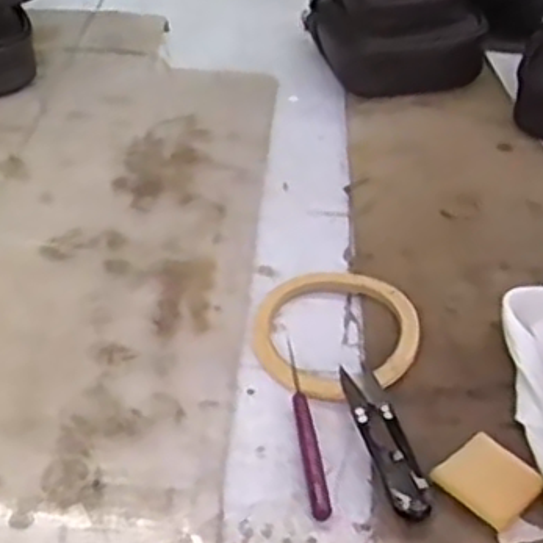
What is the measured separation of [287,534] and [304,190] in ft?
0.944

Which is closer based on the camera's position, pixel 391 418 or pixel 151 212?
pixel 391 418

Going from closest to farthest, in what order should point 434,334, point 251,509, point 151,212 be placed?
point 251,509 → point 434,334 → point 151,212

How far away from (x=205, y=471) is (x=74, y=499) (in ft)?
0.204

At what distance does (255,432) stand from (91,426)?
82 mm

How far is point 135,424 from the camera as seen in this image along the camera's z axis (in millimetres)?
432

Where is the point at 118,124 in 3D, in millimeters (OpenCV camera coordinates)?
(-119, -114, 665)

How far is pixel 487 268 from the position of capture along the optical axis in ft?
1.790

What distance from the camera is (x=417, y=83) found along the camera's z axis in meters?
0.713

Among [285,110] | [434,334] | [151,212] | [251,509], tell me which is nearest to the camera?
[251,509]

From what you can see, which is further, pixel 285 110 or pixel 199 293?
pixel 285 110

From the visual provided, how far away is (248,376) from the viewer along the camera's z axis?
0.475 metres

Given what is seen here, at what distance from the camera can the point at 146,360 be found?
1.533 ft

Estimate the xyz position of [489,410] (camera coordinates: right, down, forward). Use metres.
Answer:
(0.110, 0.070, 0.446)

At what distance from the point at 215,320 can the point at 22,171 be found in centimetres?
20.3

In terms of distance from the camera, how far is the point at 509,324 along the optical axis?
46.9 cm

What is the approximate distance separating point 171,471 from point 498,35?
1.736 ft

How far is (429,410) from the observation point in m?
0.452

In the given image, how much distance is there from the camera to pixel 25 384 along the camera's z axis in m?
0.450

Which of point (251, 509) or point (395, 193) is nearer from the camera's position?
point (251, 509)

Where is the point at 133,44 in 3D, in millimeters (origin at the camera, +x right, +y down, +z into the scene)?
(-125, -207, 781)

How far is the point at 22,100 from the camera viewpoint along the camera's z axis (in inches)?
26.98

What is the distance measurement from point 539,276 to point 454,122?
19.5 centimetres
